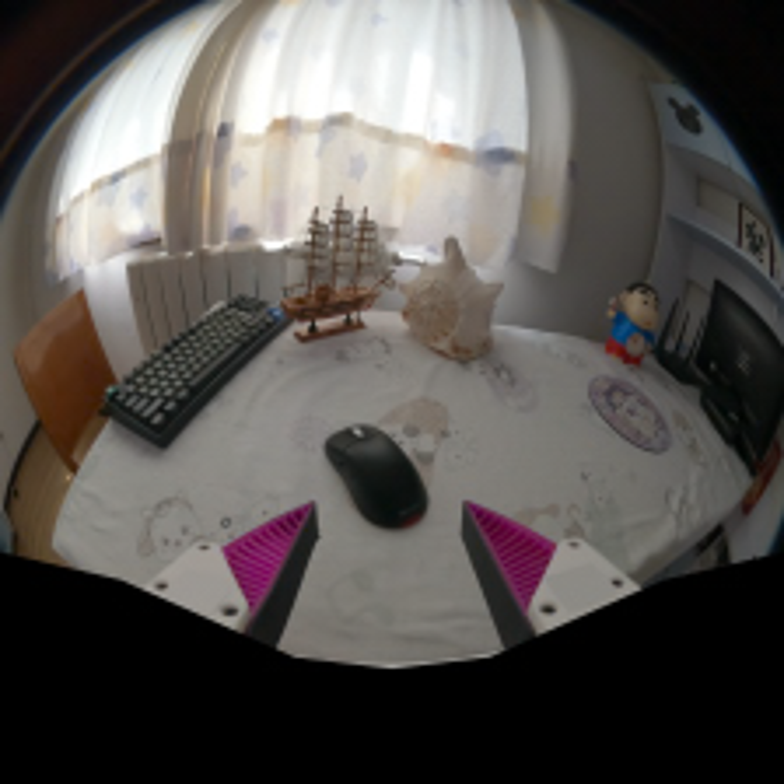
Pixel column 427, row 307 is 6.4 centimeters above the work surface.
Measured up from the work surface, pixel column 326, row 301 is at 6.7 centimeters.
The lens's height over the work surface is 24.6 centimeters.
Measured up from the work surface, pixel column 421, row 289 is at 8.8 centimeters.
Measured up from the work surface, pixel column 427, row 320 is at 4.4 centimeters.
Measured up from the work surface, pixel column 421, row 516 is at 0.0 centimeters.
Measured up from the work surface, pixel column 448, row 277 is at 12.1 centimeters.
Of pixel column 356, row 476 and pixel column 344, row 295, pixel column 356, row 476 is lower.
